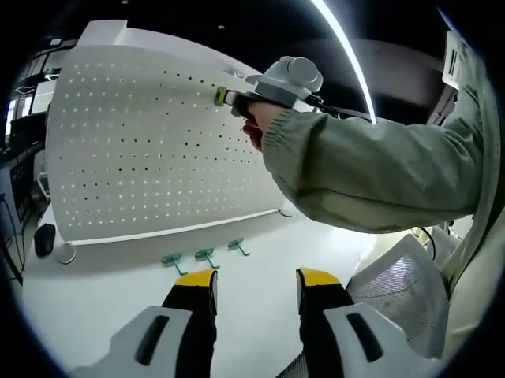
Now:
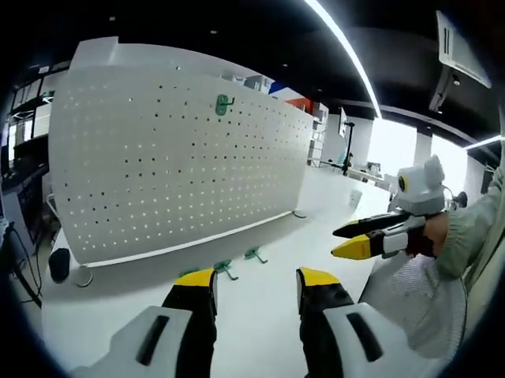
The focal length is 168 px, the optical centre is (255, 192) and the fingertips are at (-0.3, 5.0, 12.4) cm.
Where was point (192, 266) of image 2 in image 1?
[175, 252]
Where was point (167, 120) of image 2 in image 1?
[167, 104]
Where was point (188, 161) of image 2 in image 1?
[182, 147]
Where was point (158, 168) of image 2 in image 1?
[151, 151]
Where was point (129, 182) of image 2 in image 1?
[121, 162]
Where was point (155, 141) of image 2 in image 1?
[152, 123]
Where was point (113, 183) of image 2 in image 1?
[106, 162]
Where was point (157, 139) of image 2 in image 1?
[154, 122]
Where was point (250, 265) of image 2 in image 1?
[233, 256]
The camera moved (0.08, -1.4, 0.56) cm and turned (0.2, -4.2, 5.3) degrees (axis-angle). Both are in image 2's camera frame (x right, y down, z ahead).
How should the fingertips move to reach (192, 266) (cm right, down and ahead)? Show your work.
In image 1: (175, 252)
Lens distortion: too large to triangulate
Depth ≈ 29.9 cm
Right of the camera ≈ -12.8 cm
Down from the camera ≈ 15.0 cm
From the fingertips = (right, down, depth) - fingertips = (-12.8, 15.0, 29.9) - (-0.3, 5.0, 12.4) = (-12.5, 10.0, 17.5) cm
Between the fingers? no
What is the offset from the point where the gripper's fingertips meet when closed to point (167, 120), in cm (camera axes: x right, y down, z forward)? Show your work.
In image 1: (167, 104)
Lens distortion: too large to triangulate
Depth ≈ 24.0 cm
Right of the camera ≈ -15.1 cm
Down from the camera ≈ -12.5 cm
From the fingertips = (right, down, depth) - fingertips = (-15.1, -12.5, 24.0) - (-0.3, 5.0, 12.4) = (-14.8, -17.5, 11.6) cm
Between the fingers? no
